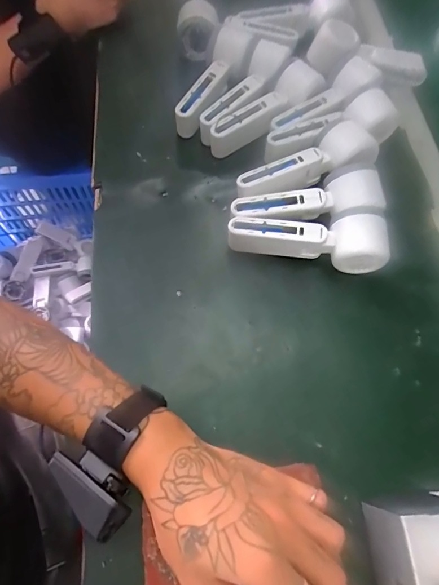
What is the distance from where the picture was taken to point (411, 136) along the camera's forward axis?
0.477 metres

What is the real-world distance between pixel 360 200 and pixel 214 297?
184 mm

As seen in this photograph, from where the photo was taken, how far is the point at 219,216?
17.05 inches

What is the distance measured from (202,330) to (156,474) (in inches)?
6.33

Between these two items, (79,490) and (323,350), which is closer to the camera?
(79,490)

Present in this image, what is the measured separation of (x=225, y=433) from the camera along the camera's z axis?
350 mm

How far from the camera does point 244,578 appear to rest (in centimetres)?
22.5

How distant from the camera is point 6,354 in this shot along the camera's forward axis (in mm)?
288

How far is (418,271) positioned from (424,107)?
792 mm

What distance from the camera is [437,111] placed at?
3.220 ft

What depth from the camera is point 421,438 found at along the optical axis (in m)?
0.355

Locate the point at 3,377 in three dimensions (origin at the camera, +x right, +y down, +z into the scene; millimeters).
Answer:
(-166, 66, 287)

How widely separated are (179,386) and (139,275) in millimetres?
126

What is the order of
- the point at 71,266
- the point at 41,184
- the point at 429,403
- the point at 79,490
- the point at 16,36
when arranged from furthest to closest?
the point at 71,266
the point at 41,184
the point at 16,36
the point at 429,403
the point at 79,490

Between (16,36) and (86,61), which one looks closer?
(16,36)

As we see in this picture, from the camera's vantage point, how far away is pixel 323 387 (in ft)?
1.210

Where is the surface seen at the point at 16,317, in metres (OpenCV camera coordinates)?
(-0.168, 0.021, 0.308)

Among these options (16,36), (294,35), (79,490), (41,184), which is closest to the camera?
(79,490)

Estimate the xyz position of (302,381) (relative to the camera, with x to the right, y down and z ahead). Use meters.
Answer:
(0.083, 0.089, 0.371)

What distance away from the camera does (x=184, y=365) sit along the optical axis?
374 mm

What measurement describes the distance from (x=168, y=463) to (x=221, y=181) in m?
0.321

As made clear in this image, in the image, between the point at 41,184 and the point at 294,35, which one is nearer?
the point at 294,35

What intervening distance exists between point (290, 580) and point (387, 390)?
0.206m
